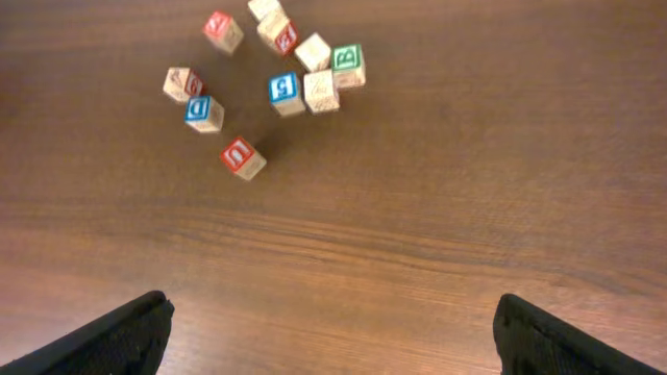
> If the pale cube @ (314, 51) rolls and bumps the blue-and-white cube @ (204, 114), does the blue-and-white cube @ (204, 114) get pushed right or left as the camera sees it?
left
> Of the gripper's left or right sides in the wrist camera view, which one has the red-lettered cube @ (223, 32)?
left
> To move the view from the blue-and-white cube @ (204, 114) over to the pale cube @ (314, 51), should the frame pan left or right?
right
